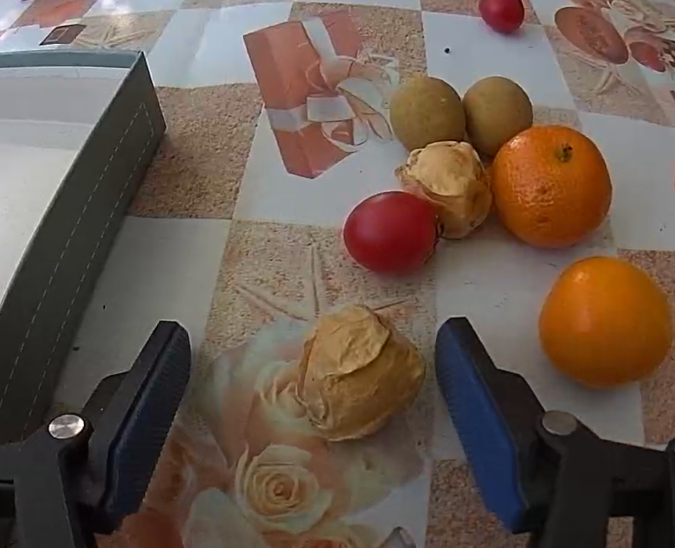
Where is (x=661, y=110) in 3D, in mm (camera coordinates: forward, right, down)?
(175, 151, -69)

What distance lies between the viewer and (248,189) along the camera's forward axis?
6.03 inches

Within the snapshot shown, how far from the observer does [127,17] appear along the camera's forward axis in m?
0.212

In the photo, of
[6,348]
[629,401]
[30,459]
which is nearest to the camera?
[30,459]

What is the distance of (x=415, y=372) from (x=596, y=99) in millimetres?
153

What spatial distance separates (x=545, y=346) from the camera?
0.117 meters

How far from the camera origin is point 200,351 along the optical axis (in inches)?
5.01

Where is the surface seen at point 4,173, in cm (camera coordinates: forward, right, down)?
(15.5, -13.2, -3.6)

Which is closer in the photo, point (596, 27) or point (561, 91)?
point (561, 91)

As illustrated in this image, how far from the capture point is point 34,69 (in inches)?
5.79

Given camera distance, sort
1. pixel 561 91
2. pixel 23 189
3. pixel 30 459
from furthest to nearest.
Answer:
pixel 561 91
pixel 23 189
pixel 30 459

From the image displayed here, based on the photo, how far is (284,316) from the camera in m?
0.132

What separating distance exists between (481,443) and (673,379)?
8.0 cm

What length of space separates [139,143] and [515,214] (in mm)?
122

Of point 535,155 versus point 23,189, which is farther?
point 23,189

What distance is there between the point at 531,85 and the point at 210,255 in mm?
146

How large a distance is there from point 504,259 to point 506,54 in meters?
0.108

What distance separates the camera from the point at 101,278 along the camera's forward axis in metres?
0.138

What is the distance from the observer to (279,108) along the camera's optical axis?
17.1cm

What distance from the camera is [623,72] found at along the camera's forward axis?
0.187m

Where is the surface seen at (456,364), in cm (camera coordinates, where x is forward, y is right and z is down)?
(10.5, 2.7, 2.1)

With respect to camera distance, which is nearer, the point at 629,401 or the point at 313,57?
the point at 629,401

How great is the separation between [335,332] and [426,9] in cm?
17.9
